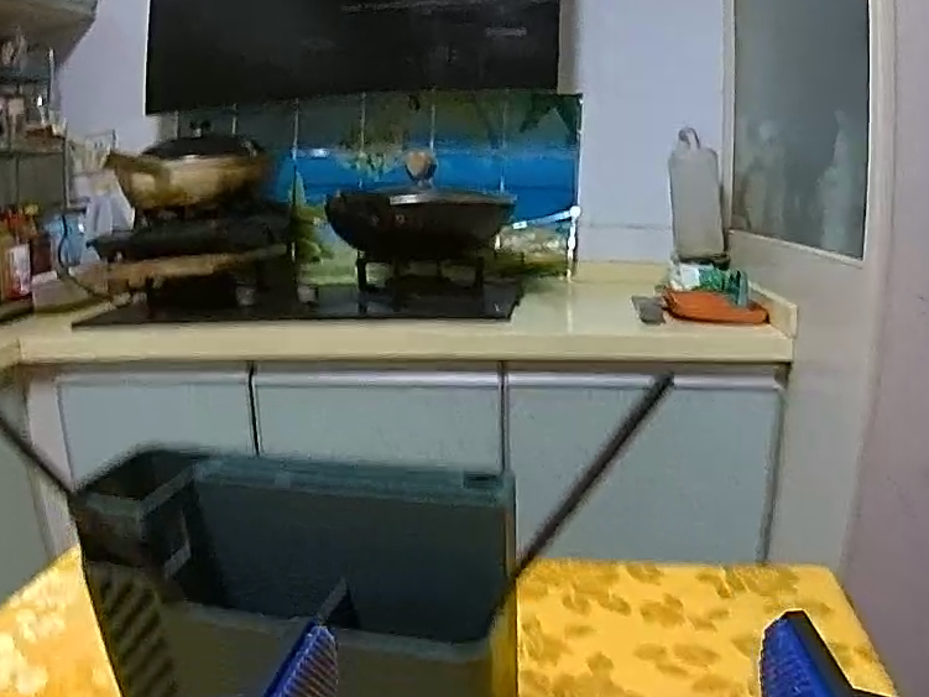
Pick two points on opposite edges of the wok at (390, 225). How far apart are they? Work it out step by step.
Physical span ≈ 28.3 cm
Edge pixels: (329, 225), (504, 225)
Span in the image = 504 - 329 = 175 px
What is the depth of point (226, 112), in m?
1.41
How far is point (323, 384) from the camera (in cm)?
102.4
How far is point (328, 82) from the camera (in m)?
1.29
